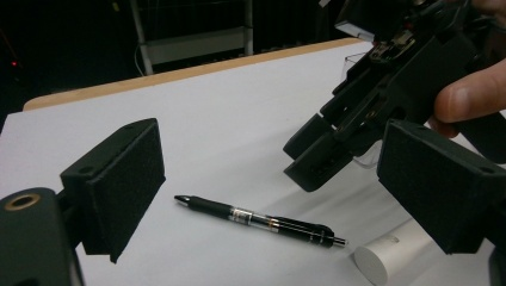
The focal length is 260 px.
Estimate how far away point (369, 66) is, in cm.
19.0
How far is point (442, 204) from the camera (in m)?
0.071
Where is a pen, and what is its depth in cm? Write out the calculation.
Pixel: (315, 234)
Edges: (174, 198), (346, 241)
Span in pixels = sqrt((346 - 174)^2 + (241 - 198)^2) = 177 px
Actual span: about 15.1 cm
Distance = focal length * actual span / span in pixels = 260 * 15.1 / 177 = 22.2 cm
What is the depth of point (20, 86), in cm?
146.3
